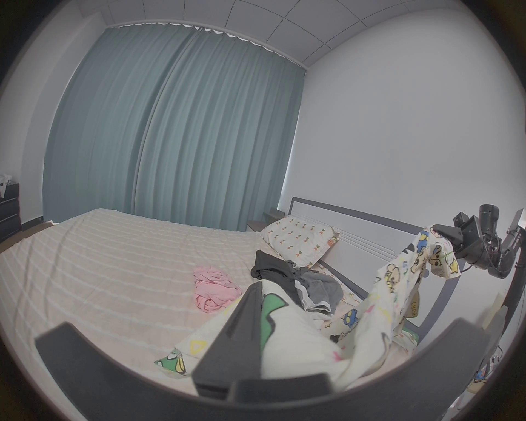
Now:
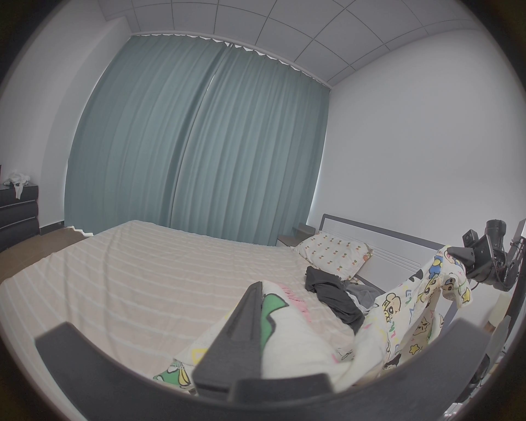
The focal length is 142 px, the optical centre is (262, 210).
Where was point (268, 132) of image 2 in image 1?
[233, 113]
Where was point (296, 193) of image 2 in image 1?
[265, 176]
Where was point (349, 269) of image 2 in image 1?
[310, 254]
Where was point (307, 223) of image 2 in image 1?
[278, 207]
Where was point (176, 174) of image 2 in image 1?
[139, 160]
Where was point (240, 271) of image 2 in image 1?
[183, 254]
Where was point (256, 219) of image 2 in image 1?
[221, 204]
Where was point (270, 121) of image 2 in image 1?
[236, 102]
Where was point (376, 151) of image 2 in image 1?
[346, 127]
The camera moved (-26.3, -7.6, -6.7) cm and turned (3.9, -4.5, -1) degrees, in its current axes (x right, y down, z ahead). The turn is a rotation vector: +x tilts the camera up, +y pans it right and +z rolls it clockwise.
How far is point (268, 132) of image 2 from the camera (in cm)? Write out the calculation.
Same point in image 1: (233, 113)
Lens distortion: too large to triangulate
Depth by eye ≈ 156.1 cm
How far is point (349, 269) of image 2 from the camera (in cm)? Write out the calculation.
Same point in image 1: (310, 254)
Lens distortion: too large to triangulate
Depth by eye ≈ 89.1 cm
